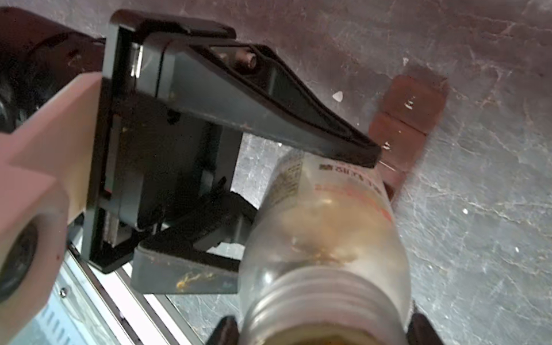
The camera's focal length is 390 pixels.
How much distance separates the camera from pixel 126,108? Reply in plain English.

I'd estimate 0.146 m.

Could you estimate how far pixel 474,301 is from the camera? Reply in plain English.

About 0.266 m from the camera.

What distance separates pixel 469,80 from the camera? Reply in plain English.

Its depth is about 0.265 m.

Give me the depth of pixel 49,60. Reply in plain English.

It's roughly 0.183 m from the lens.

